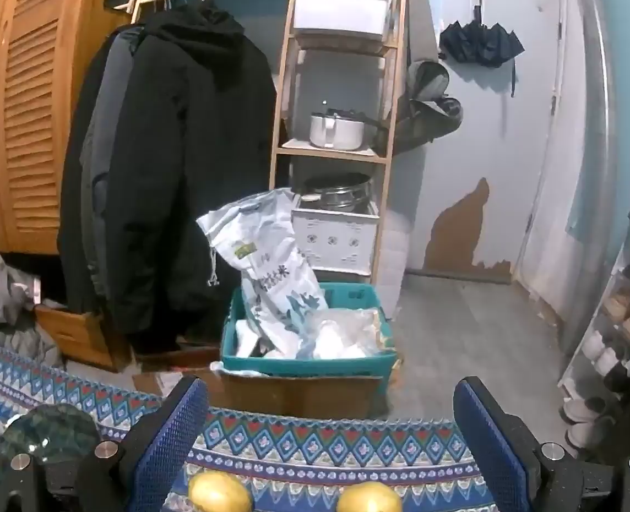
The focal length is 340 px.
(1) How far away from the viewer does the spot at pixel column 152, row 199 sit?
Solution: 0.633 metres
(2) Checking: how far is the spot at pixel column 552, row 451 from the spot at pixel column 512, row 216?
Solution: 1.892 metres
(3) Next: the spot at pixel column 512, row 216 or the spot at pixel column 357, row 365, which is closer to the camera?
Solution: the spot at pixel column 357, row 365
